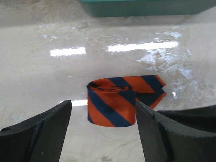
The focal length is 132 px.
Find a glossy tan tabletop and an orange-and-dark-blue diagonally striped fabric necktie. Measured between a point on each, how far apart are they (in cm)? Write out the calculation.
Glossy tan tabletop: pixel (50, 74), depth ~ 24.5 cm
Orange-and-dark-blue diagonally striped fabric necktie: pixel (111, 106), depth ~ 19.5 cm
Offset across the image ~ 12.5 cm
Depth offset = 24.5 - 19.5 = 5.0 cm
Total distance = sqrt(offset across the image**2 + depth offset**2) = sqrt(12.5**2 + 5.0**2) = 13.5 cm
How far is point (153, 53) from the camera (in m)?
0.243
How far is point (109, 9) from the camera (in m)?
0.190
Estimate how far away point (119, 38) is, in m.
0.238
